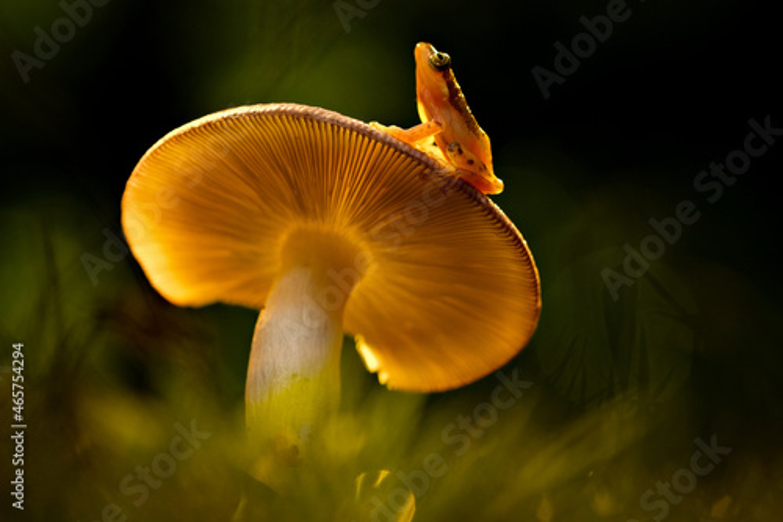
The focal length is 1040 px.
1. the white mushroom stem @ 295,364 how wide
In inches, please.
Around 0.6 in
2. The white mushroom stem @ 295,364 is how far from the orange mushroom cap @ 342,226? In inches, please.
Around 1.1 in
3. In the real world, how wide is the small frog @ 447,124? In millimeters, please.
Around 12 mm
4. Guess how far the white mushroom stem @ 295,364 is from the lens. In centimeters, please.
Around 17.0 cm
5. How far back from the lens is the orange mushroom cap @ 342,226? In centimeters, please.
Around 18.4 cm
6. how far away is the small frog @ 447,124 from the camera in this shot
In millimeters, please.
Around 171 mm
